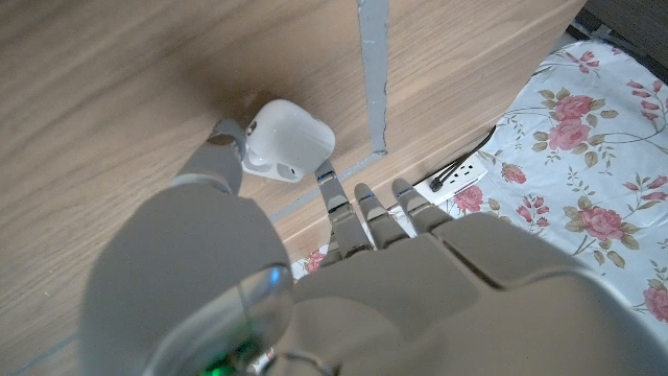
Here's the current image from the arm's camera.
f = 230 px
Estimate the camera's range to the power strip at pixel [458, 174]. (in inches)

17.2

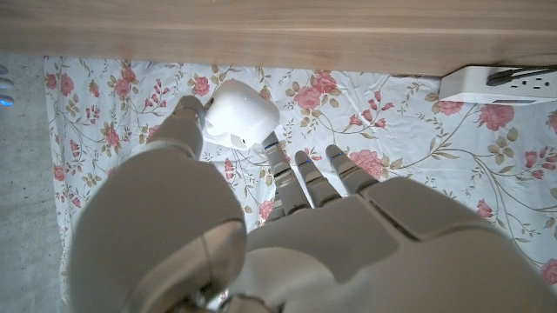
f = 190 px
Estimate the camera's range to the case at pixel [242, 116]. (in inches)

4.9

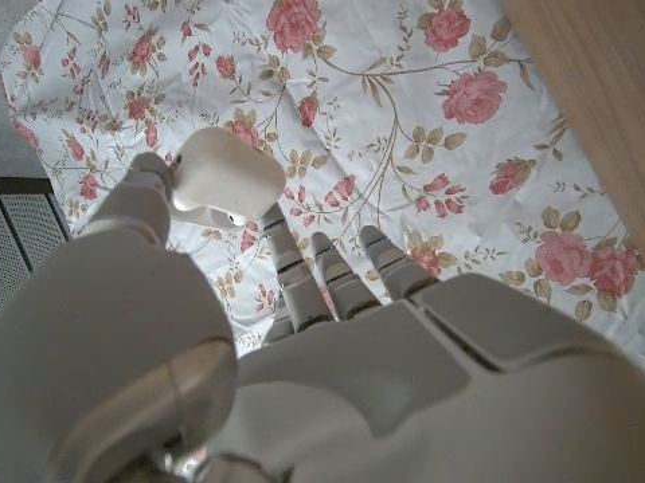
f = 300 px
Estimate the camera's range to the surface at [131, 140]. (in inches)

21.4

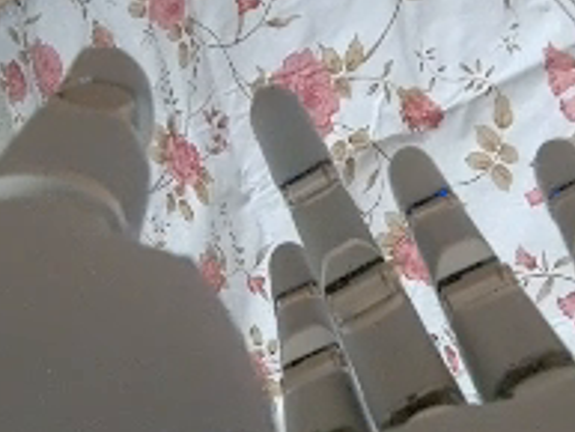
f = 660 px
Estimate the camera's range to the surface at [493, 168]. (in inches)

21.1

